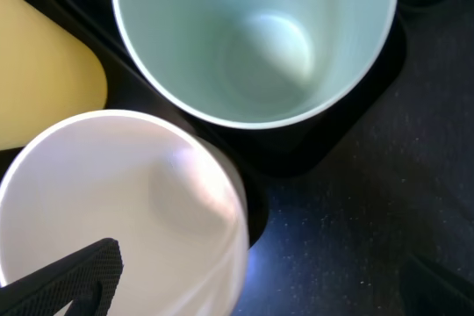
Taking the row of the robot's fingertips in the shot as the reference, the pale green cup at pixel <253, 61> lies above it.
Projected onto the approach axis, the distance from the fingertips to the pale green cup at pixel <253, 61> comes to 9 centimetres.
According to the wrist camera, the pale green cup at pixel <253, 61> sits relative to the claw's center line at 5 centimetres up.
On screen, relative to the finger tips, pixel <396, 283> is lower.
